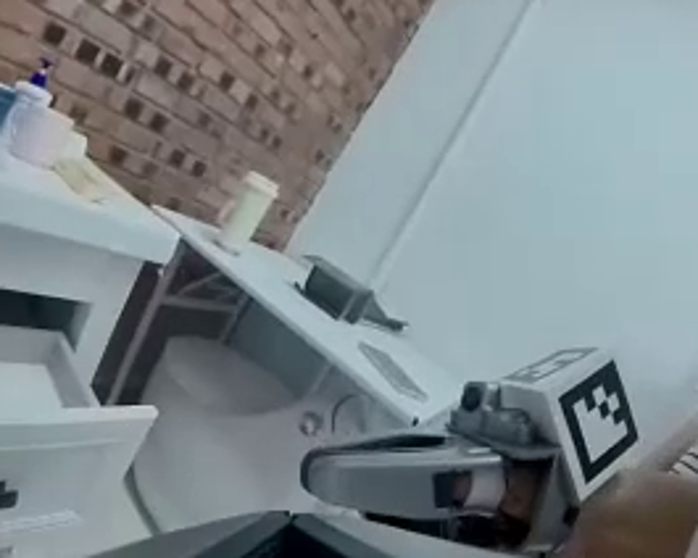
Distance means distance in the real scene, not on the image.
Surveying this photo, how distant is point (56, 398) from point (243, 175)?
0.96 m

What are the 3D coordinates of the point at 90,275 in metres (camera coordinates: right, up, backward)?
(-0.349, 0.011, -0.470)

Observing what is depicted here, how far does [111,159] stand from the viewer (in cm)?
88.9

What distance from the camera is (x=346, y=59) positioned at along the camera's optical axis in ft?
4.50

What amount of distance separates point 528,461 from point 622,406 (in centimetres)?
6.7

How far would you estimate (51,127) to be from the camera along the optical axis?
0.54m

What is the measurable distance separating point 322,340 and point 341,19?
1.16 m

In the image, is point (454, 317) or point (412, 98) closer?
point (454, 317)

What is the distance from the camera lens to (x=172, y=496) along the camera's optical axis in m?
0.84

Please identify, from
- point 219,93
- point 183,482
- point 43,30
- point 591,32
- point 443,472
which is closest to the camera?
point 443,472

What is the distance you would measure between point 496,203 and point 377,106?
0.64 meters

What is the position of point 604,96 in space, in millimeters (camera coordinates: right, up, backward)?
(866, 615, -1206)

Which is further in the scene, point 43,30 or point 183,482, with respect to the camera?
point 183,482

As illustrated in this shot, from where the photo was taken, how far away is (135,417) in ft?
1.25

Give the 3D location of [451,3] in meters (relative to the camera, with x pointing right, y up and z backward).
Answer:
(0.463, 1.161, -1.529)

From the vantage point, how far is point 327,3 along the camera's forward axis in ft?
3.88

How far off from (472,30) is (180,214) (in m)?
1.33

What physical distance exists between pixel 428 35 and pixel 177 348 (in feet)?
5.09

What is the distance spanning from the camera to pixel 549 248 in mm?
1192

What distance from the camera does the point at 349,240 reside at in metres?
1.49

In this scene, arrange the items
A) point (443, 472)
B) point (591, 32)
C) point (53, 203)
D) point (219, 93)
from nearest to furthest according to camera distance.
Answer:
point (443, 472) → point (53, 203) → point (219, 93) → point (591, 32)

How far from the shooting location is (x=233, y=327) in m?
1.42

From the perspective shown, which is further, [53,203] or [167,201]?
[167,201]
